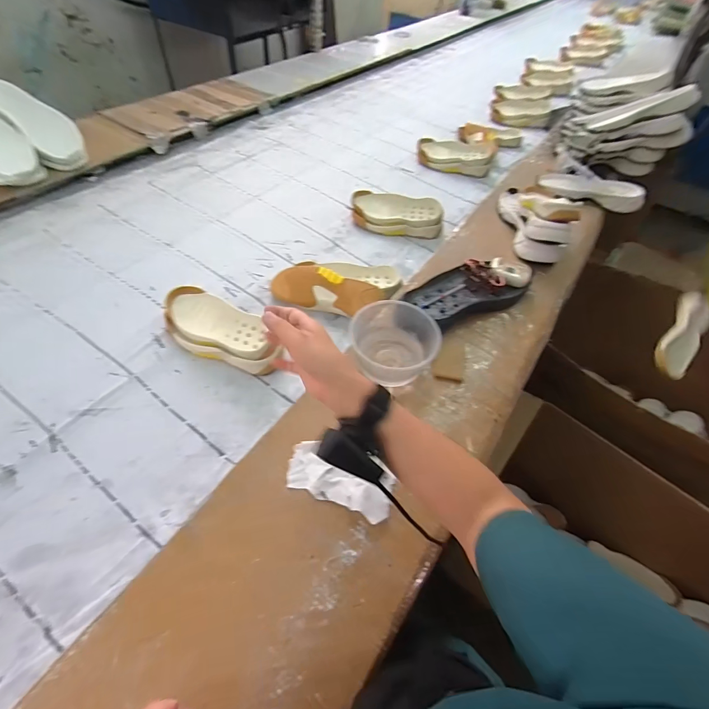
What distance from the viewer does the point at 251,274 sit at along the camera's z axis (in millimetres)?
744

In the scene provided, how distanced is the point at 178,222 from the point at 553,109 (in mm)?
1330

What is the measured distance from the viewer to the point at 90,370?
22.67 inches

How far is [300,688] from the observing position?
1.164 ft

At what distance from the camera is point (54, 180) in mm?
846

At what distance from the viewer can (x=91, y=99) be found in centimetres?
192.5

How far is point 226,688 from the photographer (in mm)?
348

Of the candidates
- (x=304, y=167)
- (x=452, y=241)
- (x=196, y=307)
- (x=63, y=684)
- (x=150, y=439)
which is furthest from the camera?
(x=304, y=167)

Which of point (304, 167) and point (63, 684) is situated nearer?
point (63, 684)

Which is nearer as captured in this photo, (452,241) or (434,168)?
(452,241)

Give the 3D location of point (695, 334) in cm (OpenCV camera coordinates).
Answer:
(71.8, -4.2, 75.7)

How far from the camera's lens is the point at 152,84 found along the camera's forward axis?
198.9 cm

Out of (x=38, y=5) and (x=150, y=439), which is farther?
(x=38, y=5)

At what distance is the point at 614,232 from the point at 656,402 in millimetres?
635

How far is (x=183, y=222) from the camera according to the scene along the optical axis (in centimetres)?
82.0

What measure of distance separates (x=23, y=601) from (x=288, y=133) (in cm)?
123.5

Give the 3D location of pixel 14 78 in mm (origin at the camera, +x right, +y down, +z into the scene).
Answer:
(-1606, -1307, 1700)

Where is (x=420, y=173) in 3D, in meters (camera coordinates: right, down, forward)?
(0.193, -0.531, 1.053)

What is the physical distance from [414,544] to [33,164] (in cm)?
108.4

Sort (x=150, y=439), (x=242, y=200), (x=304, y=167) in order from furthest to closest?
(x=304, y=167), (x=242, y=200), (x=150, y=439)

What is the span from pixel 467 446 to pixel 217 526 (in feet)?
1.134

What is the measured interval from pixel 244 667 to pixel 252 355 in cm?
38.6

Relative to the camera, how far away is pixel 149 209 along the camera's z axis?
0.841 meters
